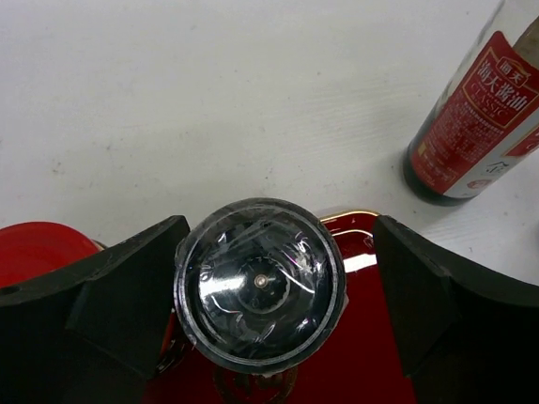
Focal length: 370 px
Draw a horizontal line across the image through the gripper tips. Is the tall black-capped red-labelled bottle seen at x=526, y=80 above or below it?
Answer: above
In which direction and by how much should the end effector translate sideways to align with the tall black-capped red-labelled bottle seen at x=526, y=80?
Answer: right 10.8 centimeters
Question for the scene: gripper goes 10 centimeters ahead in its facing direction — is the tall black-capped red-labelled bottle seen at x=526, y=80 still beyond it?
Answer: no
